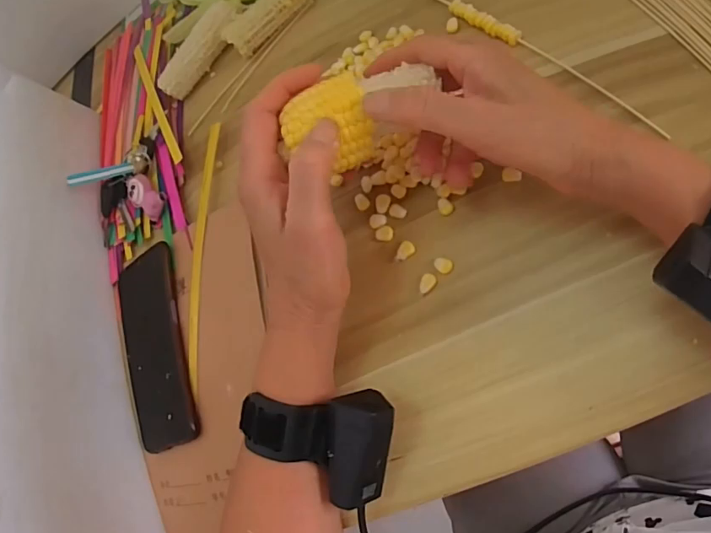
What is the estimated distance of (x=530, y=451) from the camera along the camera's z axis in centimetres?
28.1

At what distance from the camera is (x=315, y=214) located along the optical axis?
252 mm

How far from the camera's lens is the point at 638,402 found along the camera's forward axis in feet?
0.85

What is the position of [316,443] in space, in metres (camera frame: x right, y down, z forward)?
(-0.025, 0.101, 0.288)

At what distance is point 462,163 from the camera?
0.29 metres

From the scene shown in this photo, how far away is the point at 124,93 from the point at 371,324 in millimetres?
373

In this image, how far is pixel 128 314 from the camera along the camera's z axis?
16.71 inches

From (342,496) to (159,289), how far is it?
226 mm

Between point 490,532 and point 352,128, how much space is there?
1.263ft

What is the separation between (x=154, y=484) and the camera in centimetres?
39.1

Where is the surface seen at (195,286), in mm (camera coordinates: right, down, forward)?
(-127, 12, 395)

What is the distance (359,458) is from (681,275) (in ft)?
0.63

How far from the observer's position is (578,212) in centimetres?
29.1

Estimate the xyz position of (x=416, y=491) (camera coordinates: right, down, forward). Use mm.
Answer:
(36, 145, 312)

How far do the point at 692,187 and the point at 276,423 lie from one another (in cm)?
25.2

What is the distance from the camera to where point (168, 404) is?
0.38m

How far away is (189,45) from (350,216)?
0.25 m

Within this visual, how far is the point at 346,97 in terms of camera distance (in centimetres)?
26.5
